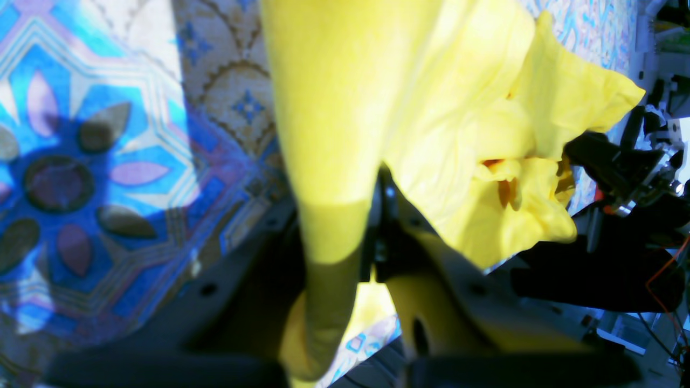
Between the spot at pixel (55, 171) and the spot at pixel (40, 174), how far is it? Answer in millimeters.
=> Estimated: 4 mm.
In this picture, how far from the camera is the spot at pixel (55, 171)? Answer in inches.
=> The depth is 3.4 in.
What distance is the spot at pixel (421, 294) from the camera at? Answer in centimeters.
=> I'd say 7.8 cm.
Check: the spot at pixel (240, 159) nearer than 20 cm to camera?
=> Yes
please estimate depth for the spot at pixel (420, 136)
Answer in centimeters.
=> Roughly 16.7 cm from the viewpoint.
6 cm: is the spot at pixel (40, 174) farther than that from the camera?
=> Yes
